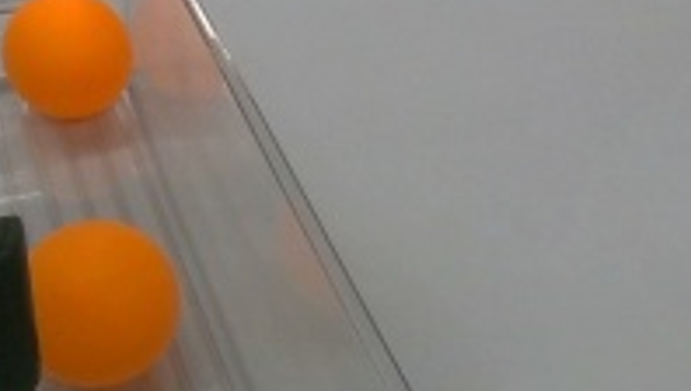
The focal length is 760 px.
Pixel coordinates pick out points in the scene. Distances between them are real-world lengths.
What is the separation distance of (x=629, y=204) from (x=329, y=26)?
0.135 m

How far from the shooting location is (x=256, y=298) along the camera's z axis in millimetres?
221

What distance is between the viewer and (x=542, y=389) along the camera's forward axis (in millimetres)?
221

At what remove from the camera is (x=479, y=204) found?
264mm

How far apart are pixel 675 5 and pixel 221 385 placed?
0.979ft

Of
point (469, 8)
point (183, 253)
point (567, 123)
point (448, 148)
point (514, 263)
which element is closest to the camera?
point (183, 253)

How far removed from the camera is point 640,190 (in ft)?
0.936

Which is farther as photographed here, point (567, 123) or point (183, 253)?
point (567, 123)

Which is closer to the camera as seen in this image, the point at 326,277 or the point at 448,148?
the point at 326,277

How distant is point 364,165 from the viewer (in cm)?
26.5

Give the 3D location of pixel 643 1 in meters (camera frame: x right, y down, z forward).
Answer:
(0.143, -0.093, 0.373)

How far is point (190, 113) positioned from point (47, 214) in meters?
0.064

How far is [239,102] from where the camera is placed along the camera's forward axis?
0.259m

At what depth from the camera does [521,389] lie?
0.720ft

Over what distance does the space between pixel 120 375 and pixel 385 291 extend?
87mm

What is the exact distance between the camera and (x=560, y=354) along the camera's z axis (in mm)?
230

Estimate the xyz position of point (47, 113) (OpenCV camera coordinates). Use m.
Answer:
(-0.094, -0.026, 0.233)

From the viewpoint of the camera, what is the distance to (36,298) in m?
0.171

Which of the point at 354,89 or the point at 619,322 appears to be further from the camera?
the point at 354,89

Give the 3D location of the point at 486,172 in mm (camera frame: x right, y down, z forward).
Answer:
(50, -8, 276)

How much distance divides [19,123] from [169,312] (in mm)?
105

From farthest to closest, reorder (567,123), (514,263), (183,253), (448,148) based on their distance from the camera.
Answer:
1. (567,123)
2. (448,148)
3. (514,263)
4. (183,253)

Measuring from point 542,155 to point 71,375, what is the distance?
7.37 inches
